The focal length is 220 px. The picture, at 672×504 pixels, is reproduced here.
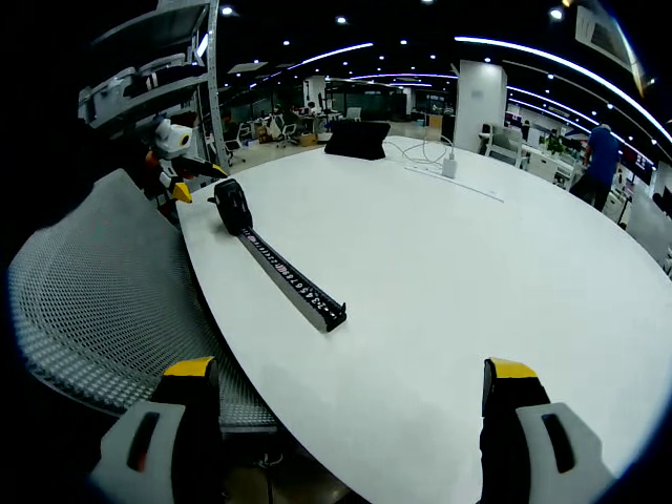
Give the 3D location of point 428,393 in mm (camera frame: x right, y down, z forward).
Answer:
(71, 113, 153)

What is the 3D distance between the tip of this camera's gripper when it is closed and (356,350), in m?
0.070

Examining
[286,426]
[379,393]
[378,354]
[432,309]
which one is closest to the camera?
[286,426]

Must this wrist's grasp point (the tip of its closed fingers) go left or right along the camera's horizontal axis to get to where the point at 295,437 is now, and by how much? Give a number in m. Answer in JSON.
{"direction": "left", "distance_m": 0.041}

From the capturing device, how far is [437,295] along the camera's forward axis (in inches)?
9.32

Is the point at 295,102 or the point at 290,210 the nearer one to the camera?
the point at 290,210

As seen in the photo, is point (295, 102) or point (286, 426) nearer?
point (286, 426)

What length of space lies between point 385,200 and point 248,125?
18.350 feet

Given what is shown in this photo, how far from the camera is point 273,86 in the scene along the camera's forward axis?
4.494 metres

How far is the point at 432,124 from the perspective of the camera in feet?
16.162

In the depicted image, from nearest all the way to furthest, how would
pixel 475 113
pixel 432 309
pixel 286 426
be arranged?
pixel 286 426 < pixel 432 309 < pixel 475 113

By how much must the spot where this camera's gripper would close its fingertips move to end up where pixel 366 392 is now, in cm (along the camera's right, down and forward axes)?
(1.5, 4.8, 3.4)

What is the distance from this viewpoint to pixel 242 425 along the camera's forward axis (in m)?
0.116

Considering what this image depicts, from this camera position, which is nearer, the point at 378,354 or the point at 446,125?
the point at 378,354

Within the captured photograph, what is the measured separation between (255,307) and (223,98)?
6424 millimetres

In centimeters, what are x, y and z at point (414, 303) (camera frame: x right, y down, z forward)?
(7.6, 4.9, 23.0)

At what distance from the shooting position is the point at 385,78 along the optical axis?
4.762m

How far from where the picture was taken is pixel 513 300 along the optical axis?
218 millimetres

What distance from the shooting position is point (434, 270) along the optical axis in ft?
0.884

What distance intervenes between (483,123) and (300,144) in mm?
4150

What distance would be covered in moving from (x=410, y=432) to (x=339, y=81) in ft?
22.176

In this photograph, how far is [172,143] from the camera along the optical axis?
0.972 ft

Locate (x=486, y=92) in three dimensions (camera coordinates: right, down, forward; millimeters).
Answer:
(3173, -3687, 3148)

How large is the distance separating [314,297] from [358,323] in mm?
53

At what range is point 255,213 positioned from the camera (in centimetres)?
41.1

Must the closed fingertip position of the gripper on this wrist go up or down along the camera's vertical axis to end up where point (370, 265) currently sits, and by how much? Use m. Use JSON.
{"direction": "up", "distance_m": 0.053}

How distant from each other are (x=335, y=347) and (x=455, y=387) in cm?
11.7
